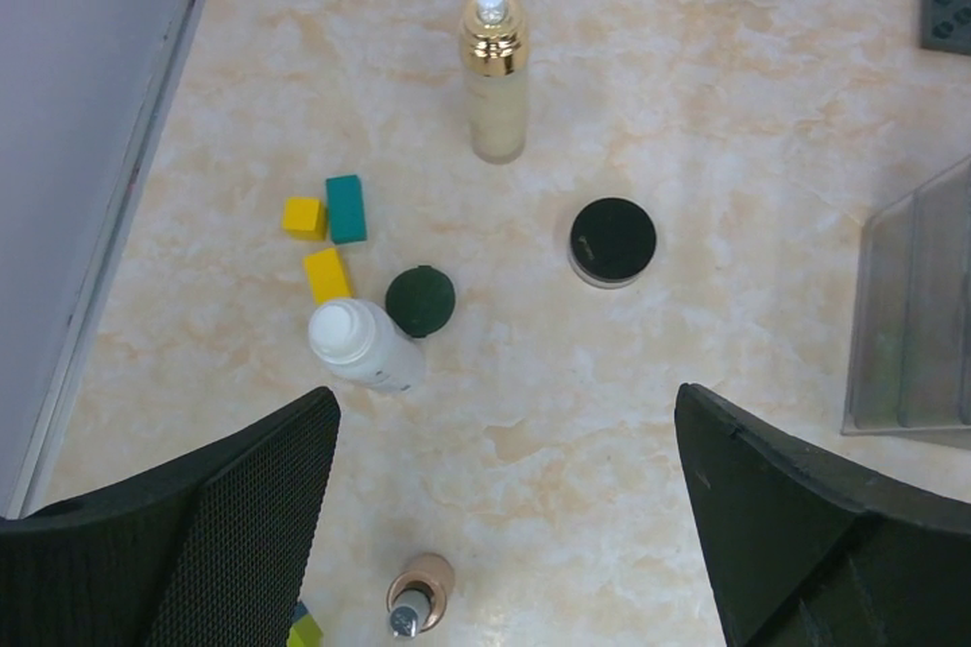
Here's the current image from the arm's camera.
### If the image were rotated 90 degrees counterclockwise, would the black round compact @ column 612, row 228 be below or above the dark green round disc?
above

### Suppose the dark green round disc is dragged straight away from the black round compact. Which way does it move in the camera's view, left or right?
left

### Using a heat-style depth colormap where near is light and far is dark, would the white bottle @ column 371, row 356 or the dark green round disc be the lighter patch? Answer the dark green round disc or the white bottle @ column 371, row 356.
the white bottle

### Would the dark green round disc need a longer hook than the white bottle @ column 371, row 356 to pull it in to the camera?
yes

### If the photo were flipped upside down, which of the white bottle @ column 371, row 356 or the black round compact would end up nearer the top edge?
the white bottle

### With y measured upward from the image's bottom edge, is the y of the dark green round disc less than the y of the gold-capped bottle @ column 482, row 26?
yes

